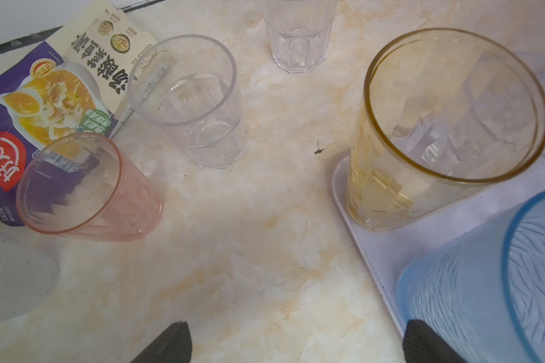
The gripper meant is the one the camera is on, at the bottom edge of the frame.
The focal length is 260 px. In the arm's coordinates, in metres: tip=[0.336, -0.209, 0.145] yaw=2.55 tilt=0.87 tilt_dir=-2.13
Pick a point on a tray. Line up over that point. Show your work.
Tray: pixel (389, 248)
Where the gripper would land: (299, 322)
Gap right in the picture: about 0.083 m
Gap up in the picture: about 0.056 m
Picture right, in the arm's axes = (cos(yaw), sin(yaw)) = (cos(2.55), sin(2.55)) = (-0.830, 0.558)
Picture up, in the arm's axes = (-sin(yaw), cos(yaw)) = (-0.558, -0.830)
Move = gap right * picture right + gap up * picture up = 0.083 * (-0.830, 0.558) + 0.056 * (-0.558, -0.830) = (-0.100, 0.000) m
Target = tip + move = (0.336, -0.209) + (-0.100, 0.000) = (0.236, -0.209) m
Length of the move = sqrt((-0.100)^2 + 0.000^2) = 0.100 m
Lined up before the move (within 0.02 m)? 0.100 >= 0.02, so no
